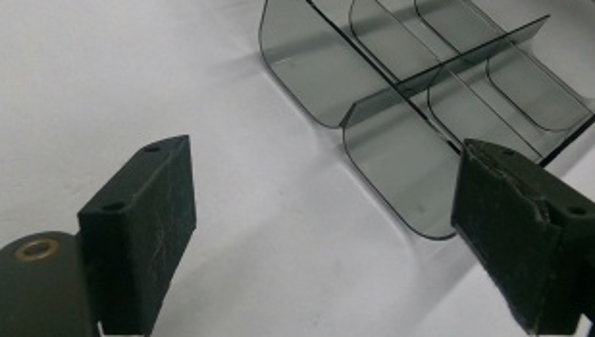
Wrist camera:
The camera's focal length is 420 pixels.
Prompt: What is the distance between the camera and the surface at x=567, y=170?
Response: The surface at x=567, y=170 sits about 22.5 centimetres away.

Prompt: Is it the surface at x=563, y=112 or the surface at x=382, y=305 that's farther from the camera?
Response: My answer is the surface at x=563, y=112.

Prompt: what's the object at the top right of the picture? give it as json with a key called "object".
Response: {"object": "see-through organiser with dividers"}

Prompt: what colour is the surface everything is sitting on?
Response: it's a white or very light grey surface.

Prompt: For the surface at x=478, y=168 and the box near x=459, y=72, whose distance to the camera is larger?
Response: The more distant is the box near x=459, y=72.

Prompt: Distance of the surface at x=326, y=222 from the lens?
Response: About 15.9 centimetres from the camera.

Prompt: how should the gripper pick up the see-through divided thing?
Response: grip one of its thin upright walls gently, without squeezing too hard, as the panels could crack or scratch.

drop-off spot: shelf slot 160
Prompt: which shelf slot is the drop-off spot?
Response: the drop-off spot is shelf slot 160.

